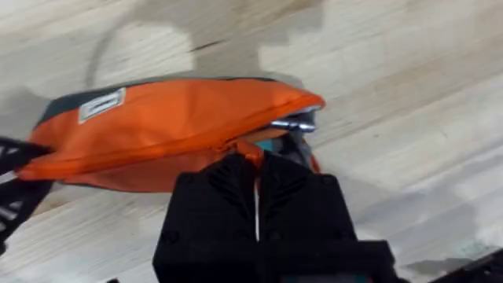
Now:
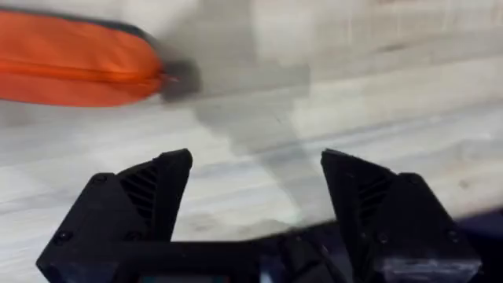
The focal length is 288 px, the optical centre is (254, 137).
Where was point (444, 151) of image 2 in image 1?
out of view
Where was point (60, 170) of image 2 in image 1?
hidden
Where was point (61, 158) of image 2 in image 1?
hidden
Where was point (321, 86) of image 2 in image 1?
[491, 82]
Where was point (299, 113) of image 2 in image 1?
[468, 121]
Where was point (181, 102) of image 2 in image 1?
[335, 140]
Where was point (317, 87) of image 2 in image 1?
[486, 85]
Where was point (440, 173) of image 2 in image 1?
out of view
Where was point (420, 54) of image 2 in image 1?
out of view
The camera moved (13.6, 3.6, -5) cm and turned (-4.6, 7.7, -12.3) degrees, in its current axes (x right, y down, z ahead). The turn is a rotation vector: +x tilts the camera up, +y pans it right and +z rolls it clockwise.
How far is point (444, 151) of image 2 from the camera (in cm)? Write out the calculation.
Match in image 1: out of view, so can't triangulate
Depth by eye: about 50.1 cm
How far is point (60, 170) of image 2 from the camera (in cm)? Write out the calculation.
Match in image 1: hidden, so can't triangulate
Depth by eye: about 36.1 cm
